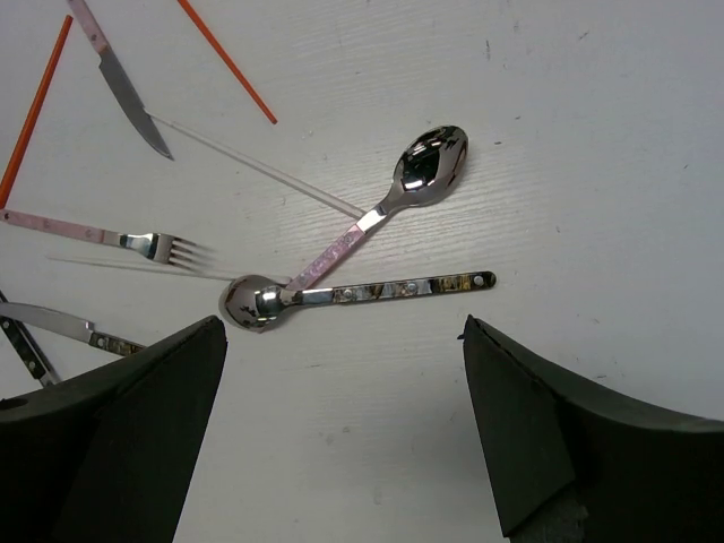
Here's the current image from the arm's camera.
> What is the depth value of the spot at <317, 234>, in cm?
Approximately 33.9 centimeters.
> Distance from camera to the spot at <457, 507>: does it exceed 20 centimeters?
yes
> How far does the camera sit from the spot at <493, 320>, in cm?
Around 30.9 centimeters.
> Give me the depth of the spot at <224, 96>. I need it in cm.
About 36.0 centimeters from the camera.
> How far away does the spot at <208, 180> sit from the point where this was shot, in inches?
It's roughly 14.2 inches from the lens.
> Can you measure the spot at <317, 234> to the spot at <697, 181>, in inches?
Approximately 10.2 inches.
